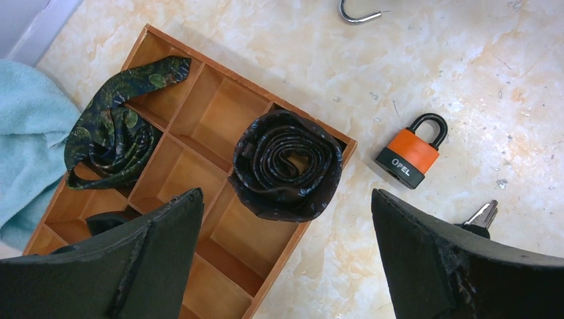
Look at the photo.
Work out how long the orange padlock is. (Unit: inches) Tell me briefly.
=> Around 3.0 inches long.
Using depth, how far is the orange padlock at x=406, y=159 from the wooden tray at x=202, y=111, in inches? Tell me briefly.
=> Close to 8.8 inches.
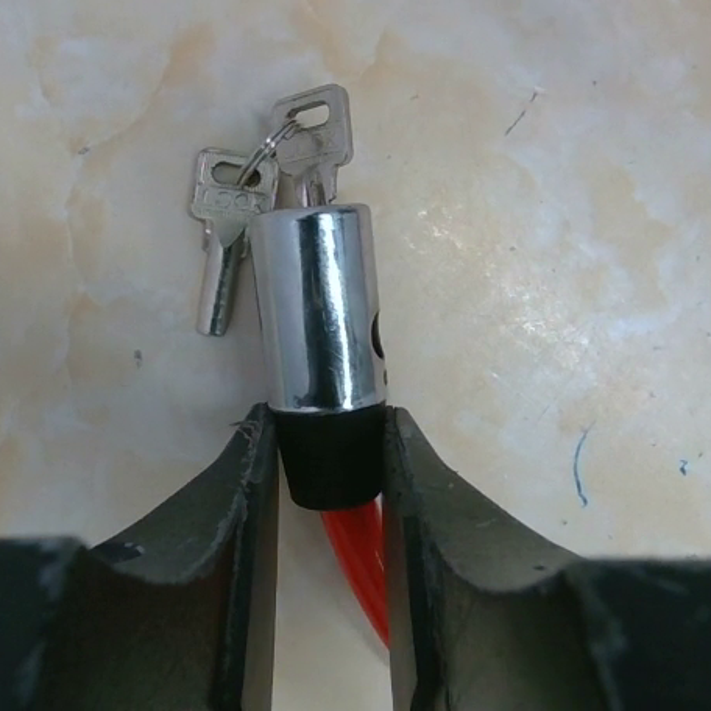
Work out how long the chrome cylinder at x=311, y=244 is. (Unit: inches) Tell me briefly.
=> Around 1.6 inches long.
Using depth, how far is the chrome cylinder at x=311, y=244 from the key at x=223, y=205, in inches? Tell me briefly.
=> Close to 1.2 inches.
